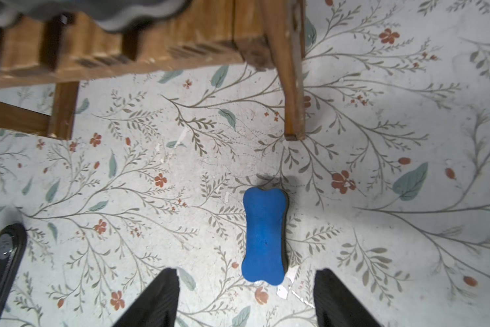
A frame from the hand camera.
which way to nudge the arm for the blue eraser @ (265,265), left or right
Format: JSON
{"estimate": "right"}

Estimate how much forward motion is left before the fingertips draw even with the blue eraser @ (265,265). I need it in mm. Format: JSON
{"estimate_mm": 58}

